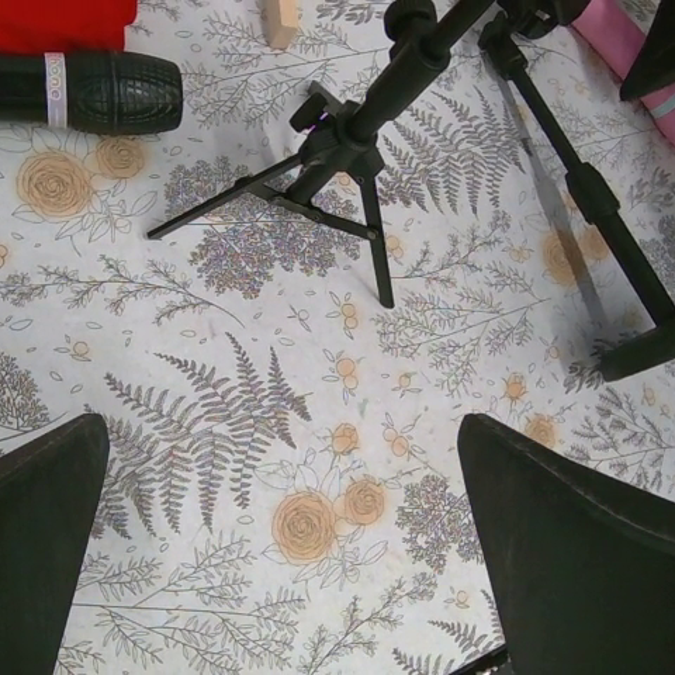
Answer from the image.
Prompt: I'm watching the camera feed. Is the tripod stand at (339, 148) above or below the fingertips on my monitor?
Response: above

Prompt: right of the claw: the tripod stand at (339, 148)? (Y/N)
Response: Y

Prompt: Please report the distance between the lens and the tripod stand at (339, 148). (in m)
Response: 0.297

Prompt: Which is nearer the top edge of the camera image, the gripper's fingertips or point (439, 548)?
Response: the gripper's fingertips

